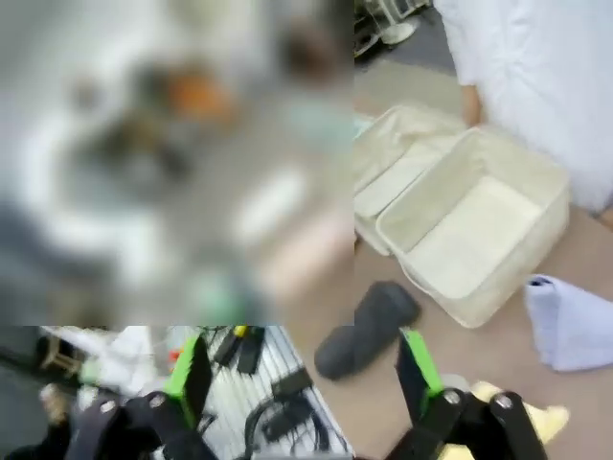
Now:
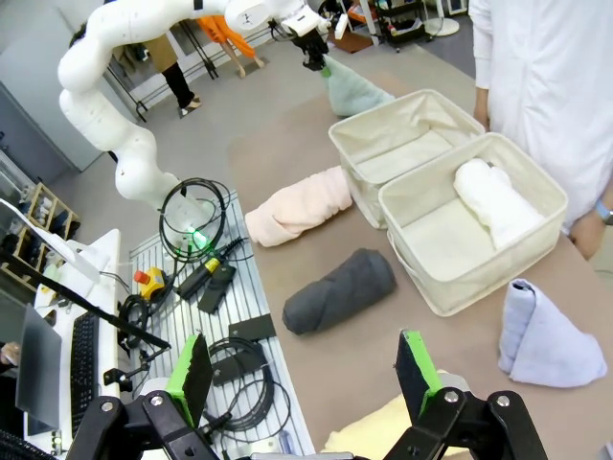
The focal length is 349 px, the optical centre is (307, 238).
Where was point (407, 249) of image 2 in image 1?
[419, 273]
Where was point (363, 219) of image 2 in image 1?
[372, 251]
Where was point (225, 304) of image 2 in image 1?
[263, 362]
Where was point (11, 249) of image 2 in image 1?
[47, 350]
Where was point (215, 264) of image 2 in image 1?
[243, 330]
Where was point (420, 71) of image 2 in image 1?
[394, 81]
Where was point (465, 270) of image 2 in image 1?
[480, 280]
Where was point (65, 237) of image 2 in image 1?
[96, 328]
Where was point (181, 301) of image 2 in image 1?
[221, 367]
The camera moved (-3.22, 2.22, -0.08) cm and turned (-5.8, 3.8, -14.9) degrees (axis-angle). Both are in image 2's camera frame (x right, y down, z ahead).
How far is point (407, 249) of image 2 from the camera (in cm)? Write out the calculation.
Same point in image 1: (419, 273)
Lens distortion: small
With the camera's turn undone = (419, 273) rotated by (5.8, -3.8, 14.9) degrees = (386, 262)
Disparity in x = 386 - 407 = -21 px
Pixels from centre = 386 - 307 = 79 px
Depth = (focal length * move right - pixels from centre * move ahead) / disparity = (349 * (-3.22) - 79 * (-0.08)) / (-21) = (-1123.78 - (-6.32)) / (-21) = -1117.46 / (-21) = 53.2 cm
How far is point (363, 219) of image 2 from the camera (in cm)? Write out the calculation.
Same point in image 1: (372, 251)
Lens distortion: small
With the camera's turn undone = (372, 251) rotated by (5.8, -3.8, 14.9) degrees = (348, 229)
Disparity in x = 348 - 363 = -15 px
Pixels from centre = 348 - 307 = 41 px
Depth = (focal length * move right - pixels from centre * move ahead) / disparity = (349 * (-3.22) - 41 * (-0.08)) / (-15) = (-1123.78 - (-3.28)) / (-15) = -1120.5 / (-15) = 74.7 cm
